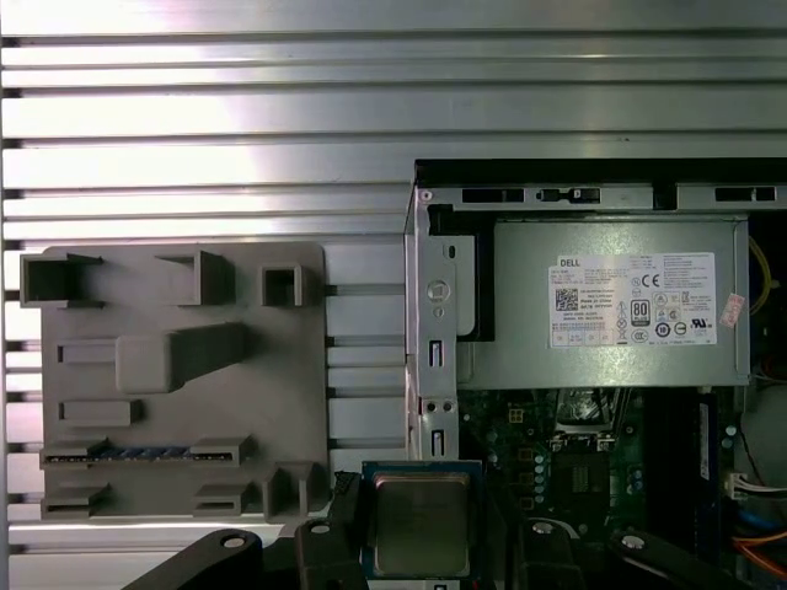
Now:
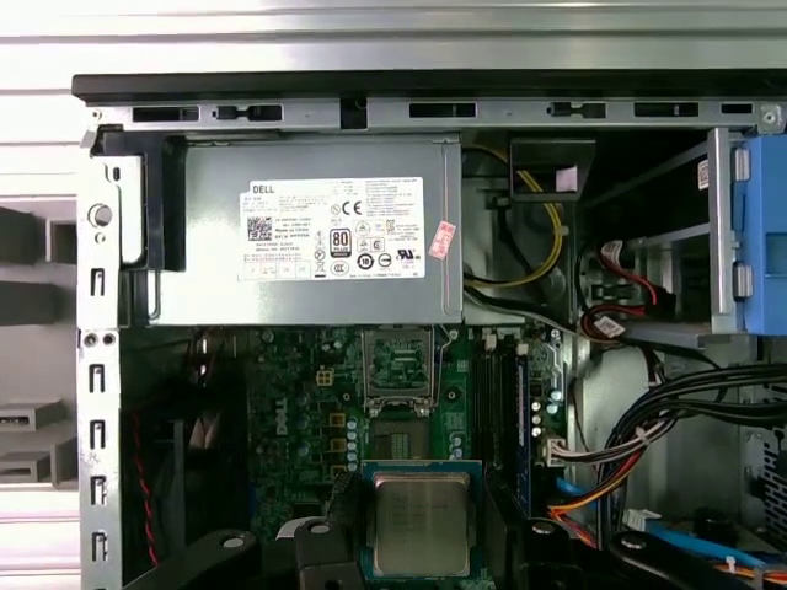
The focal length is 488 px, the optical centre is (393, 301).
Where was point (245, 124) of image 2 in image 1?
[565, 206]
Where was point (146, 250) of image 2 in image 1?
[477, 322]
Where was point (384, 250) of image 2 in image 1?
[679, 319]
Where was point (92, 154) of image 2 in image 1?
[431, 233]
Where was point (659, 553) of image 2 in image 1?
on the gripper
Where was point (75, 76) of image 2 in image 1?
[416, 161]
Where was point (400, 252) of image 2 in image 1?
[694, 321]
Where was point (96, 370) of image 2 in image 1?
[437, 436]
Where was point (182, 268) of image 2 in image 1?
[494, 336]
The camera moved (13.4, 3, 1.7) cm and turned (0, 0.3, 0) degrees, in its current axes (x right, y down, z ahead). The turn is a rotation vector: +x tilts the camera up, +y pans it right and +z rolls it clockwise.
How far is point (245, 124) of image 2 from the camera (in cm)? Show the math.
Match in image 1: (565, 206)
Lens distortion: small
Corrected for the turn = (565, 206) rotated by (0, -0.3, 0) degrees = (562, 206)
Shift in x = 562 - 245 = 317 px
Pixels from centre = 562 - 393 = 169 px
Depth = (focal length × move right - pixels from centre × move ahead) / shift = (488 × 13.4 - 169 × 1.7) / 317 = (6539.2 - 287.3) / 317 = 6251.9 / 317 = 19.7 cm
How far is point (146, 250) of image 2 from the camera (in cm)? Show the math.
Match in image 1: (477, 322)
Lens distortion: small
Corrected for the turn = (477, 322) rotated by (0, -0.3, 0) degrees = (474, 322)
Shift in x = 474 - 146 = 328 px
Pixels from centre = 474 - 393 = 81 px
Depth = (focal length × move right - pixels from centre × move ahead) / shift = (488 × 13.4 - 81 × 1.7) / 328 = (6539.2 - 137.7) / 328 = 6401.5 / 328 = 19.5 cm
